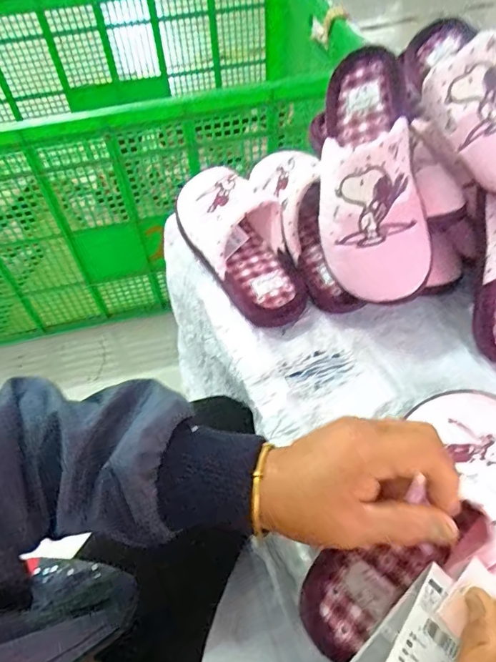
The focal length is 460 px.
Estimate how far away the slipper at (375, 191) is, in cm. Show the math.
Edge pixels: (347, 55), (393, 302)
Physical size across the line of sight ~ 23.6 cm
Size in the image = sqrt((393 - 347)**2 + (302 - 55)**2) = 251 px
Depth = focal length * physical size / size in the image = 460 * 23.6 / 251 = 43.3 cm
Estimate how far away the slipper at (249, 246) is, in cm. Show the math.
Edge pixels: (194, 176), (301, 315)
Physical size across the line of sight ~ 19.7 cm
Size in the image = sqrt((301 - 194)**2 + (315 - 176)**2) = 175 px
Depth = focal length * physical size / size in the image = 460 * 19.7 / 175 = 51.8 cm
